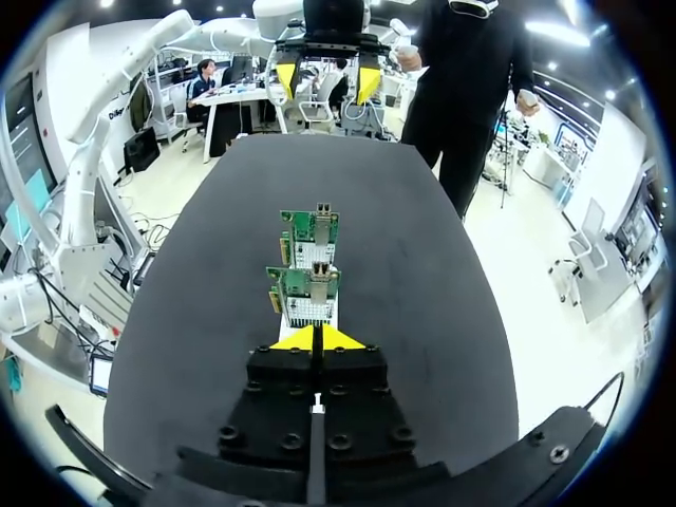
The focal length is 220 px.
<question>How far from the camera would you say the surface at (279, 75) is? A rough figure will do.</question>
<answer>It's roughly 0.17m from the lens.</answer>
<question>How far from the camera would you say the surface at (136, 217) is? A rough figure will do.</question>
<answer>It's roughly 1.59m from the lens.</answer>
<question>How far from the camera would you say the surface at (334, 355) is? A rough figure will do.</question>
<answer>It's roughly 0.08m from the lens.</answer>
